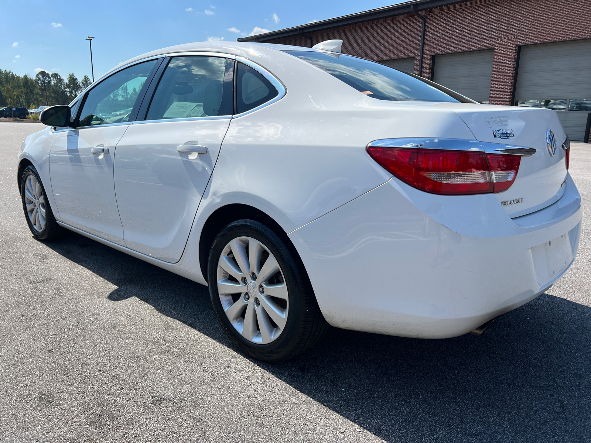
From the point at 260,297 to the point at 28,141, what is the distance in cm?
333

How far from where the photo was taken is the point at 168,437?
1.74 m

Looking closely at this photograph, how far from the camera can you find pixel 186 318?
277 centimetres

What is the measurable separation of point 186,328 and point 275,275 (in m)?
0.86

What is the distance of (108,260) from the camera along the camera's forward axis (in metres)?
3.86

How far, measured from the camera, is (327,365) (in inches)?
88.8

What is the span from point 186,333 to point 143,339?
24 centimetres

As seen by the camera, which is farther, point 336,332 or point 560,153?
point 336,332

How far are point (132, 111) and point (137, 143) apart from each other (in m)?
0.35

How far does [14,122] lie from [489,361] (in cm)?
5908

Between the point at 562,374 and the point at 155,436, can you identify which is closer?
the point at 155,436

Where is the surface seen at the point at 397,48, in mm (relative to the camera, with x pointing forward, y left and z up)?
(23812, -5602, 9506)

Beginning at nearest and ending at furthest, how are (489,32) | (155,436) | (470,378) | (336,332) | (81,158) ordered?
(155,436) < (470,378) < (336,332) < (81,158) < (489,32)

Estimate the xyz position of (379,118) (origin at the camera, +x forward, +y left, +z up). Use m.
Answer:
(1.74, -0.34, 0.41)

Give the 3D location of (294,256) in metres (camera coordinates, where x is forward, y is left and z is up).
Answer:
(1.97, 0.01, -0.16)

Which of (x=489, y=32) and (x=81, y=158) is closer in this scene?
(x=81, y=158)

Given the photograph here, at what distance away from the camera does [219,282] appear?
2.35 m

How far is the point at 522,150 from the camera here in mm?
1733

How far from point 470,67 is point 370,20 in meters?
6.38

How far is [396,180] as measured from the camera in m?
1.62

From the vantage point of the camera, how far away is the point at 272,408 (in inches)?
75.7

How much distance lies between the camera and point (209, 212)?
7.52 ft

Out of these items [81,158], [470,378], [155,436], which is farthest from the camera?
[81,158]
